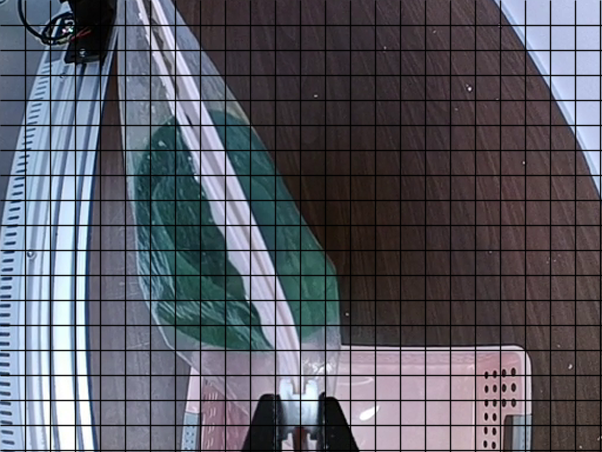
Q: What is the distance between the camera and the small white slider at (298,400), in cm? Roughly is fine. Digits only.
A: 8
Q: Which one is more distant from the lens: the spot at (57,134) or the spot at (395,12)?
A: spot at (395,12)
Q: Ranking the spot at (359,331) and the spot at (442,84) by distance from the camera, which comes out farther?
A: spot at (442,84)
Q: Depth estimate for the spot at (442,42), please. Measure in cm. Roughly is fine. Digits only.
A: 57
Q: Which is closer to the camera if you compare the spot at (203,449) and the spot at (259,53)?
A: spot at (203,449)
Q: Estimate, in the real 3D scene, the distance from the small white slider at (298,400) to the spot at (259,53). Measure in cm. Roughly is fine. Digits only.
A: 53
